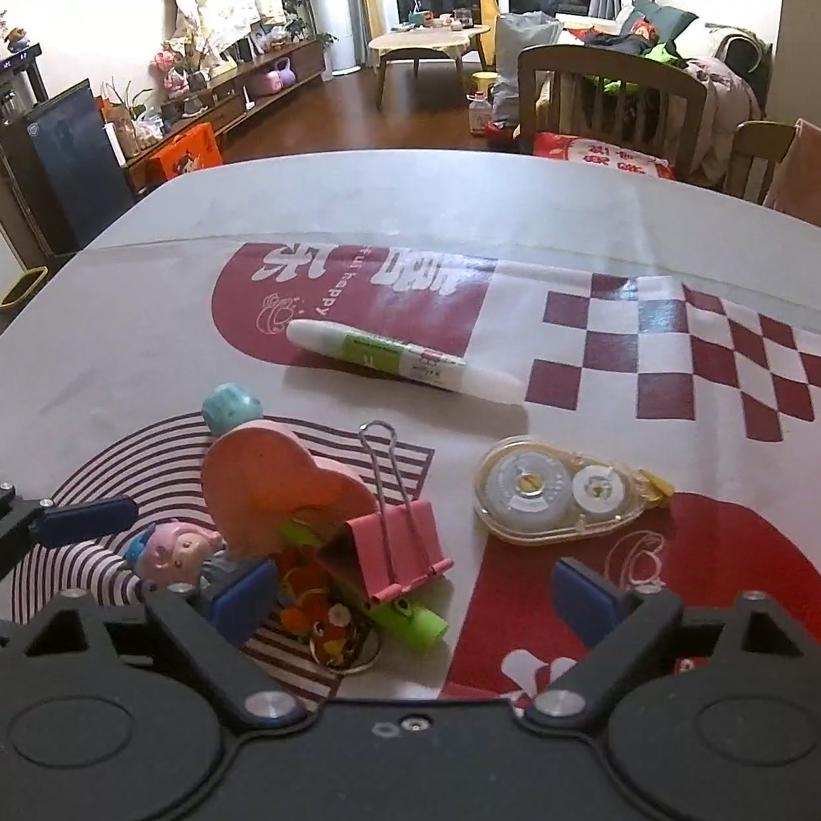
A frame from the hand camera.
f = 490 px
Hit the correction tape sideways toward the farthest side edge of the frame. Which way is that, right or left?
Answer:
left
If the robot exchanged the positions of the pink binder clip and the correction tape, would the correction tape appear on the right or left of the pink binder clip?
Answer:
left
